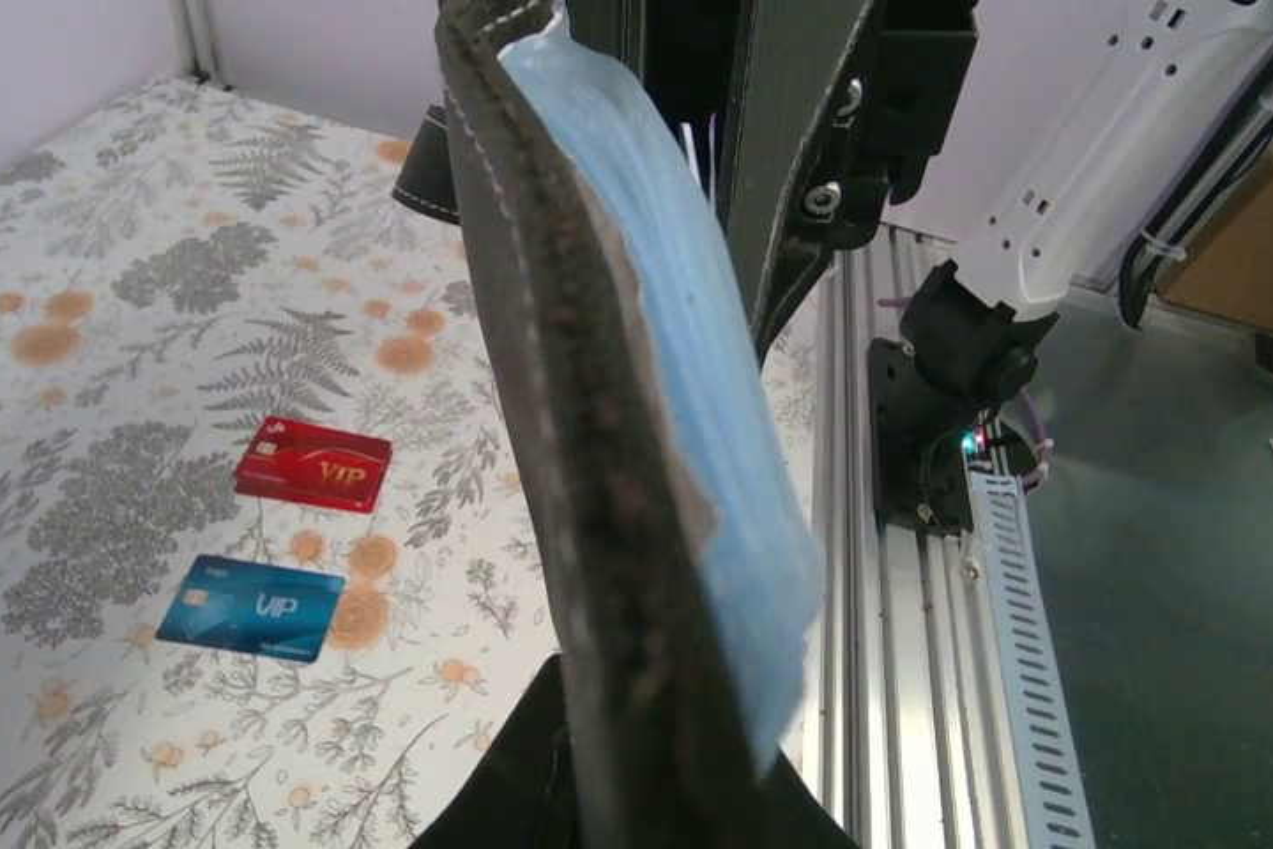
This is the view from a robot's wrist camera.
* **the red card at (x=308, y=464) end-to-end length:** 9 cm
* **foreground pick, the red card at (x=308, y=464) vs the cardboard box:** the red card
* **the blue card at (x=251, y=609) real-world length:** 8 cm
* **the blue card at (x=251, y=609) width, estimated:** 5 cm
